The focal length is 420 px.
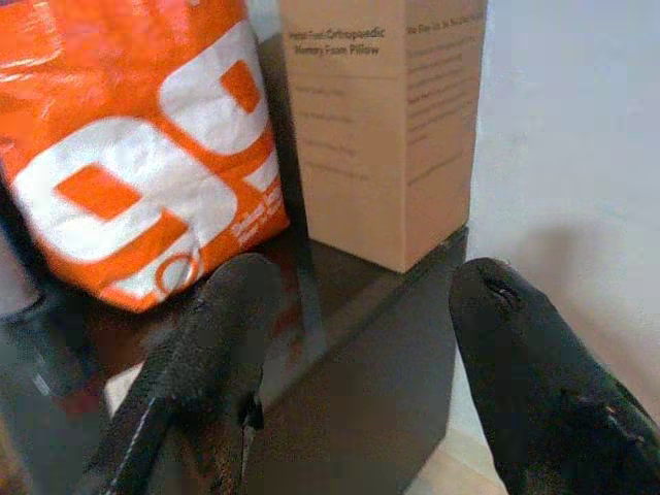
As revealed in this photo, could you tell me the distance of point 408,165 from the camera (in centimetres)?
47.7

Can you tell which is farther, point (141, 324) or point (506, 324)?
point (141, 324)

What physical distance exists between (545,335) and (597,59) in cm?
51.4

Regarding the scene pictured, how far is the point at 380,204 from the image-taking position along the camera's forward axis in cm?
53.0

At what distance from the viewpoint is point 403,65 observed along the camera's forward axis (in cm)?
42.1

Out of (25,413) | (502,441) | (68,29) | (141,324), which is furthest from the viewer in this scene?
(141,324)

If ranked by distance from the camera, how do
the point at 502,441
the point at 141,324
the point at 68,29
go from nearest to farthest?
the point at 502,441 < the point at 68,29 < the point at 141,324

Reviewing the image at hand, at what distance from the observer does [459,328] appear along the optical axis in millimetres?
97

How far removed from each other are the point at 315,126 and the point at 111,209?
0.861 ft

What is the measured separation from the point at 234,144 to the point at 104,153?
0.151 metres

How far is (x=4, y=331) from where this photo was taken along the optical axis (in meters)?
0.544

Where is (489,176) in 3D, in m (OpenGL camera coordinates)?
(0.224, 0.105, -0.603)

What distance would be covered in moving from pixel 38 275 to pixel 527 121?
0.680 meters

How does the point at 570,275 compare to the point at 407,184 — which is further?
the point at 570,275

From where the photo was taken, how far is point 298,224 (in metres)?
0.687

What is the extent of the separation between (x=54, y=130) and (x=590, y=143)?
593mm

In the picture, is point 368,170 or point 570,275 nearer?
point 368,170

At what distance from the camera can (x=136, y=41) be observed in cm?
42.1

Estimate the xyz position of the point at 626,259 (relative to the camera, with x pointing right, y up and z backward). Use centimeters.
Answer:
(37.3, -1.2, -53.1)

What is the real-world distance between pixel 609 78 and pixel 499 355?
1.678 ft

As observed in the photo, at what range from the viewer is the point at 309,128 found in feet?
1.809

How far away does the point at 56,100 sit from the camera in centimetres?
40.6

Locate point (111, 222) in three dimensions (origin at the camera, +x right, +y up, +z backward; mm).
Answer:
(-249, 31, -468)
